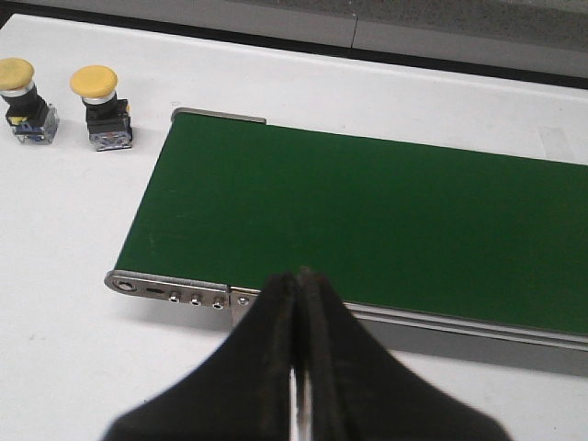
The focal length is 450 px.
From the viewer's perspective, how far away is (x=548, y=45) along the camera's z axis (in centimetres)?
50.4

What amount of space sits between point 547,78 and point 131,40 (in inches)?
19.67

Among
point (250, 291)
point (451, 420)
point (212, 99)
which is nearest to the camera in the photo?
point (451, 420)

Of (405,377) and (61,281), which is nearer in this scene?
(405,377)

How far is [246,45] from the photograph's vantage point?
21.66 inches

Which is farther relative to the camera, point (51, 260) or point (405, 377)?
point (51, 260)

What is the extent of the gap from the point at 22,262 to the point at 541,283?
39.0 cm

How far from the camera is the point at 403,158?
0.368 m

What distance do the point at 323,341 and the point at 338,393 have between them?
0.014 m

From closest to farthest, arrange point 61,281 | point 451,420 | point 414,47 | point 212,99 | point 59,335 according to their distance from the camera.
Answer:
1. point 451,420
2. point 59,335
3. point 61,281
4. point 212,99
5. point 414,47

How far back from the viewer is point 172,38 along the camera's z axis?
54.9 cm

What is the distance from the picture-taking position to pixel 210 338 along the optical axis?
34.1 cm

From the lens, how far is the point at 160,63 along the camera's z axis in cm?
52.0

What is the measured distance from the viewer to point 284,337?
0.273ft

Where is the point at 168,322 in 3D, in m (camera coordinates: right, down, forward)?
(-0.096, 0.093, 0.346)

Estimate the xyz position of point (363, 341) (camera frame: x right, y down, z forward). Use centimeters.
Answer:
(1.2, 2.5, 8.0)

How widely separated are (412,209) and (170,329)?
0.669 feet

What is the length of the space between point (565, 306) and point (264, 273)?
0.200 meters

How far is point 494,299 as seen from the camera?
0.983ft

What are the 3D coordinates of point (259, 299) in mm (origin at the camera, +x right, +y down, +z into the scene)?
(-8, 22, 98)

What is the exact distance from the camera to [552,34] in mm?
491

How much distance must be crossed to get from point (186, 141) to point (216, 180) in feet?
0.156

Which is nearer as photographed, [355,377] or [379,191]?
[355,377]
